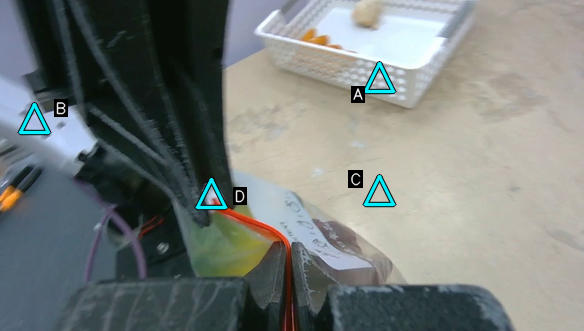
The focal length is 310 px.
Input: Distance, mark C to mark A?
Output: 15.6cm
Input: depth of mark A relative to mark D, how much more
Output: 26.5cm
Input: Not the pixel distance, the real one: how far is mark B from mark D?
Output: 29.6cm
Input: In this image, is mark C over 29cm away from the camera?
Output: Yes
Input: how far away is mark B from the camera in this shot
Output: 32.8cm
